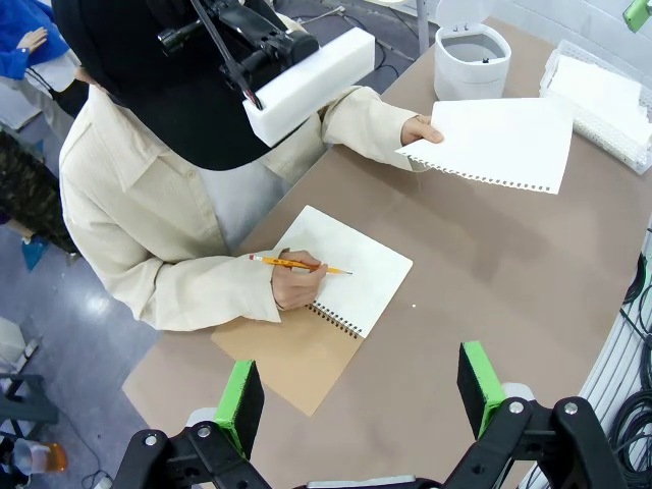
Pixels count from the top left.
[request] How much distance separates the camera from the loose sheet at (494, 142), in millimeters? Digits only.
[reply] 398
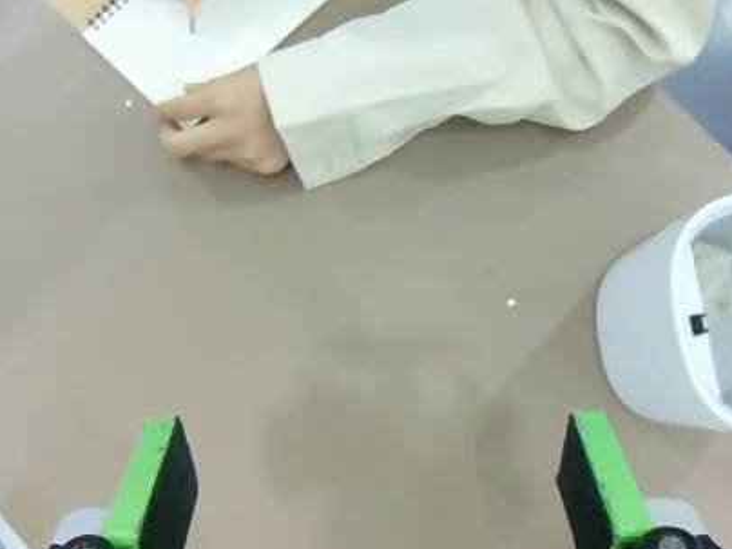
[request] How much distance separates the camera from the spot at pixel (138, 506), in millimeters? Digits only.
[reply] 112
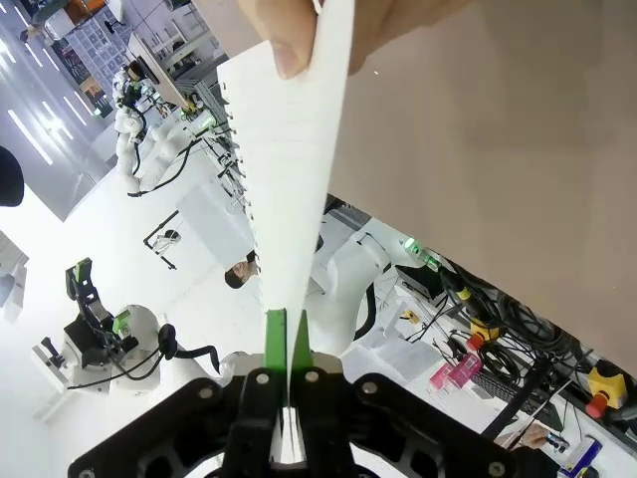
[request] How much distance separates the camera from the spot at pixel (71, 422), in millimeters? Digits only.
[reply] 3417
